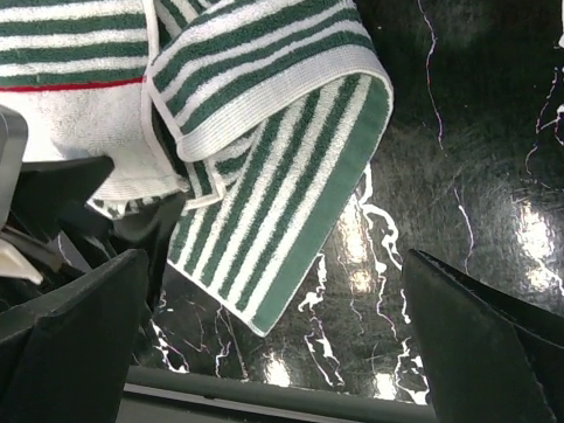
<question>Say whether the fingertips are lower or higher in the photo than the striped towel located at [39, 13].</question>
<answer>Lower.</answer>
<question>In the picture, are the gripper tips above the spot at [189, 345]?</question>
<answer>Yes.</answer>
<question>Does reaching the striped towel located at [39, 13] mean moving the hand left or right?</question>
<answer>Left.</answer>
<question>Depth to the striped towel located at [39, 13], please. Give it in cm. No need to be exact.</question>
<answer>28 cm.</answer>
